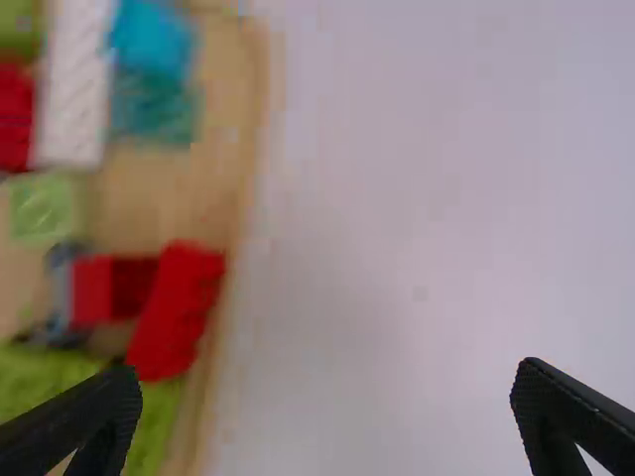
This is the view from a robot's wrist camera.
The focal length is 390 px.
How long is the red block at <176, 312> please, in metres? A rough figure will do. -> 0.07
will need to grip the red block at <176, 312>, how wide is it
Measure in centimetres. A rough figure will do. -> 3
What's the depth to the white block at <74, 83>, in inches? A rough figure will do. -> 8
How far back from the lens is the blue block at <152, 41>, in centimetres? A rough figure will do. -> 20
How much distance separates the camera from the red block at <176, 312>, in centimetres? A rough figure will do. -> 18
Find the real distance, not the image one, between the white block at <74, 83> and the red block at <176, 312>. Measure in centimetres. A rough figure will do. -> 13
